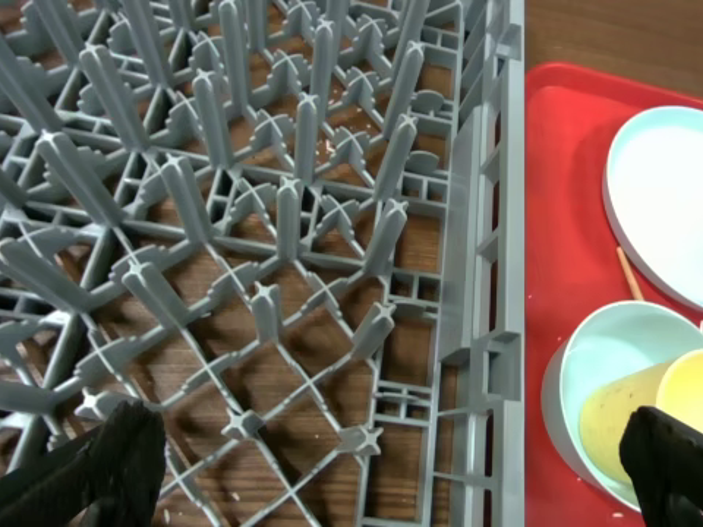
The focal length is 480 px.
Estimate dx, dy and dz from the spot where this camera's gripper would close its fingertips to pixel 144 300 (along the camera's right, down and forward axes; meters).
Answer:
(-0.104, -0.017, 0.136)

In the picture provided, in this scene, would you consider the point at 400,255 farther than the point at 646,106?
No

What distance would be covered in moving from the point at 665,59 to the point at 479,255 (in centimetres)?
35.2

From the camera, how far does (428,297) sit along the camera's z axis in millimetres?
300

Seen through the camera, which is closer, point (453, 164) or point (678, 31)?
point (453, 164)

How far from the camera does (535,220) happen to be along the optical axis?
34.1 centimetres

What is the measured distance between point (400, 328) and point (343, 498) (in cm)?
10.2

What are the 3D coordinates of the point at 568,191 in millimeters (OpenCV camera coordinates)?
(169, -56, 354)

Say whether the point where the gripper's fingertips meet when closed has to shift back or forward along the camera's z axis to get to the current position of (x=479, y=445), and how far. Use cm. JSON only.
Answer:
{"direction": "forward", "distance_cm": 11.8}

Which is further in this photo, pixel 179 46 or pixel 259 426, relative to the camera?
pixel 179 46

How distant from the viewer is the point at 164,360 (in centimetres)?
27.6

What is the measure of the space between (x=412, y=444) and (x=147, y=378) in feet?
0.503

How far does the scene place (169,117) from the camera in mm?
302

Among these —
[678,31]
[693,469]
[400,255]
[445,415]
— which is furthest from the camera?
[678,31]

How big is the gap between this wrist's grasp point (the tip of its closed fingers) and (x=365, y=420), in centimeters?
18.8

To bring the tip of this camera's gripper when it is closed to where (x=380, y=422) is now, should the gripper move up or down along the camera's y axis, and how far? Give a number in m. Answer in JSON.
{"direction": "down", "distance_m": 0.057}

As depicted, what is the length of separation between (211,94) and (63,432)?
0.612ft

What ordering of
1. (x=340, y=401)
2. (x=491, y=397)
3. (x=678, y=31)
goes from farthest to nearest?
(x=678, y=31) → (x=340, y=401) → (x=491, y=397)

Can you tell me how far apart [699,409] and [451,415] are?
12.5 cm

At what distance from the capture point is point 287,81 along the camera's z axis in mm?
335

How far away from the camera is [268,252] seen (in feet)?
0.971

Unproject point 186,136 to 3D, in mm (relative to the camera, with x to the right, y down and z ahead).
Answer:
(-106, -82, 319)

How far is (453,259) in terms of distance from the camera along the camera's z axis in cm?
28.7

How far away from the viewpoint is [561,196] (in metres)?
0.352

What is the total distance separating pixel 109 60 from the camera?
241 millimetres

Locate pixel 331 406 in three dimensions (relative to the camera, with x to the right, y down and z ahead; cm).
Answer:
(-1.1, 8.2, 27.5)

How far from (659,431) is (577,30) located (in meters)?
0.458
